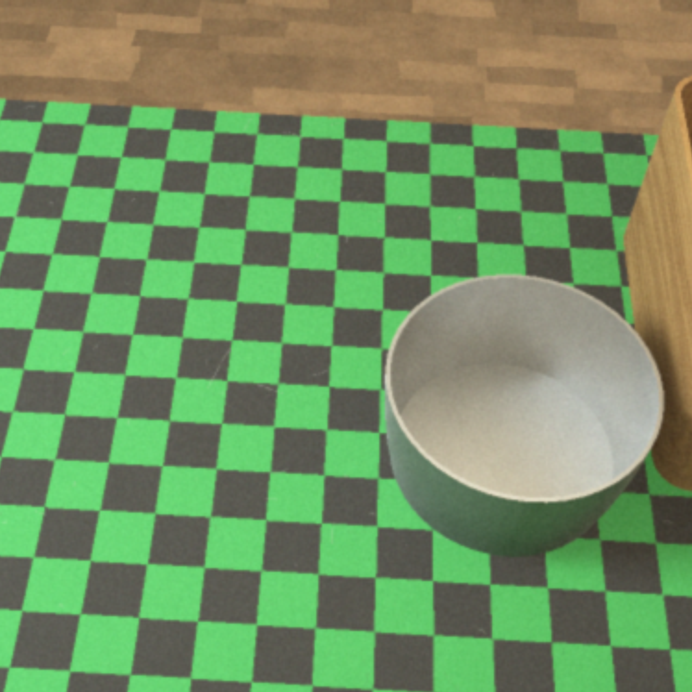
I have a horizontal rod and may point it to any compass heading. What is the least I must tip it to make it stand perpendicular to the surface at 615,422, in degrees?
9 degrees
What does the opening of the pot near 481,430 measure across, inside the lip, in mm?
127 millimeters
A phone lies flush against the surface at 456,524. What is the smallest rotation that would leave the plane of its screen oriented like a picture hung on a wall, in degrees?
8 degrees
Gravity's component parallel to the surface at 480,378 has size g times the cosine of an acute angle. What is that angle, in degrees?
90 degrees
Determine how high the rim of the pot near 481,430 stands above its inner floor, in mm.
65 millimeters
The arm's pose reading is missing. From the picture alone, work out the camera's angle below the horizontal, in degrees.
53 degrees
